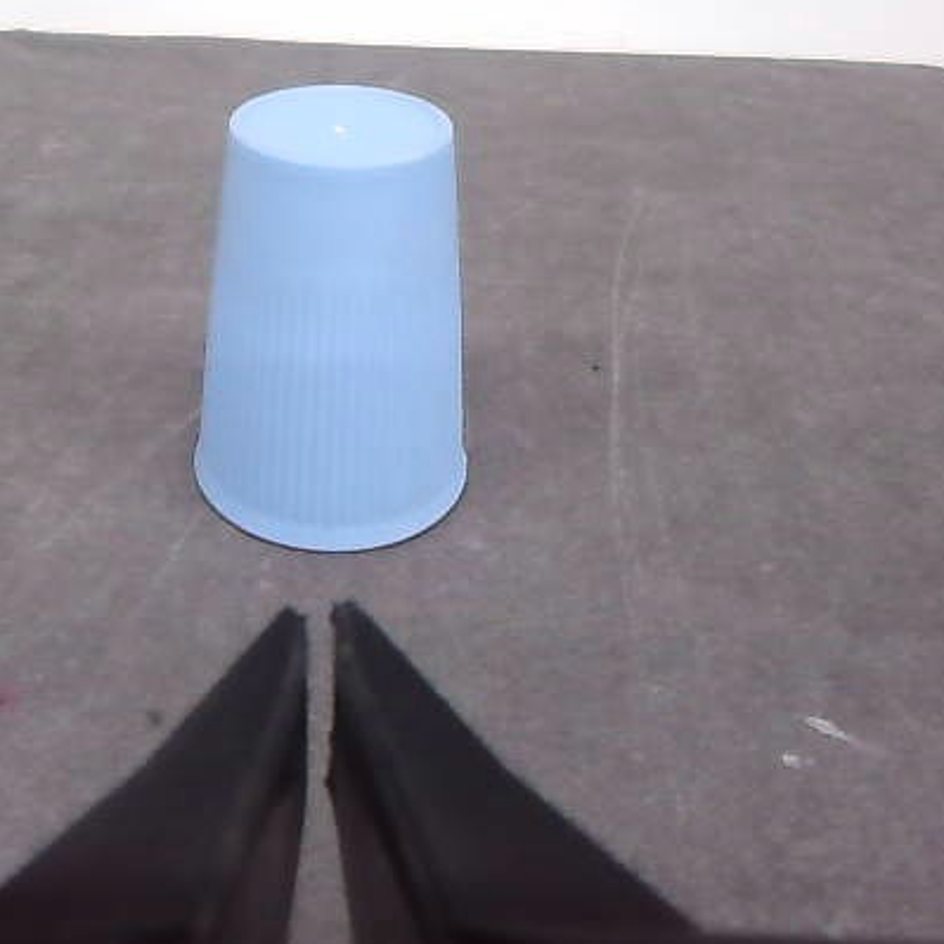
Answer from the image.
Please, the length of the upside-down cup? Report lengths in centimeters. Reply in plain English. Tip to tip, the upside-down cup measures about 13 centimetres.
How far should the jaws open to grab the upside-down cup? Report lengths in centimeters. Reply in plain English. The upside-down cup has a width of 7 centimetres.
